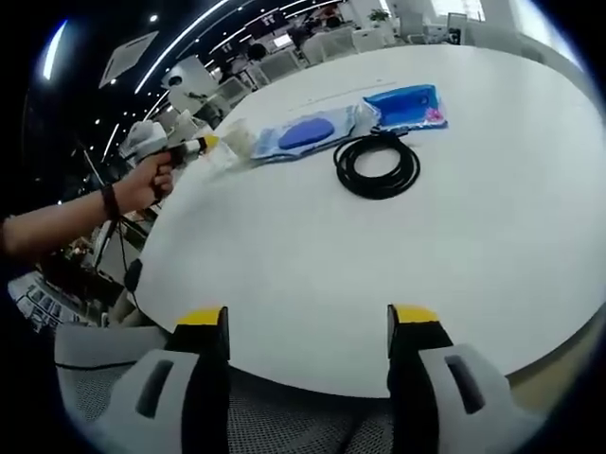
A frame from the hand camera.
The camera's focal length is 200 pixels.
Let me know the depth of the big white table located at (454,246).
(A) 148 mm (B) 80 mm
A
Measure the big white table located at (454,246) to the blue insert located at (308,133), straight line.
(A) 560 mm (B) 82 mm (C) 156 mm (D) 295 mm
D
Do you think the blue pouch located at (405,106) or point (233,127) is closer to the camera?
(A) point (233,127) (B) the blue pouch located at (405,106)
B
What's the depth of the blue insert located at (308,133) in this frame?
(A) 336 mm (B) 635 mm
A
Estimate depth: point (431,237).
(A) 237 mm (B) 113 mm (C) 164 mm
C
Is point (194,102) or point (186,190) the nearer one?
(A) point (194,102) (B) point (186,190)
B
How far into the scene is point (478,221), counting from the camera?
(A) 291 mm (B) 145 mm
B
